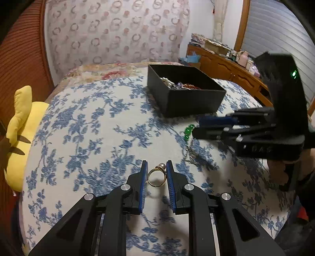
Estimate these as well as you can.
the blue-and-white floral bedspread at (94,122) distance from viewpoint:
187 millimeters
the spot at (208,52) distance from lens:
1412 millimeters
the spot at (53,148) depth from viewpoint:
142 millimeters
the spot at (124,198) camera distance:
71 millimeters
